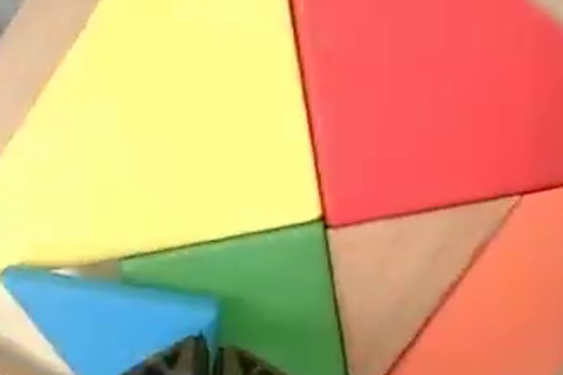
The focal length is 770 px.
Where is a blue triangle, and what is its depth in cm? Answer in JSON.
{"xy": [103, 324], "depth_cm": 12.9}
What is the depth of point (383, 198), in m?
0.13
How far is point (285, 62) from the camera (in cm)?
12.7
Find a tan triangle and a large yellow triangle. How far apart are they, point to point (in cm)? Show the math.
Tan triangle: pixel (398, 265), depth ≈ 13.5 cm
Large yellow triangle: pixel (162, 138), depth ≈ 12.8 cm
Offset across the image ≈ 4.6 cm
Depth offset = 13.5 - 12.8 = 0.7 cm
Total distance = sqrt(offset across the image^2 + depth offset^2) = sqrt(4.6^2 + 0.7^2) = 4.7 cm
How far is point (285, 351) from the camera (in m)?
0.14
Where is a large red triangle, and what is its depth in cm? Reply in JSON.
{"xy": [451, 96], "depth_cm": 13.0}
